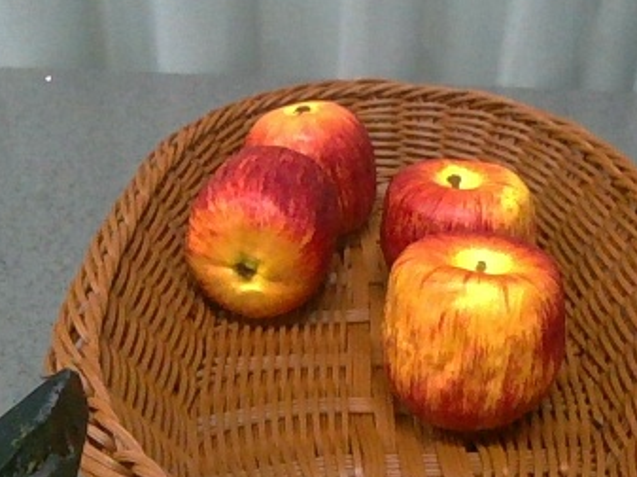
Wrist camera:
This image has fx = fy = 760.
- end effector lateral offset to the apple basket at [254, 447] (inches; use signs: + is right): -1.3
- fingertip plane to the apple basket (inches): 4.8
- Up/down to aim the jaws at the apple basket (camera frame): down
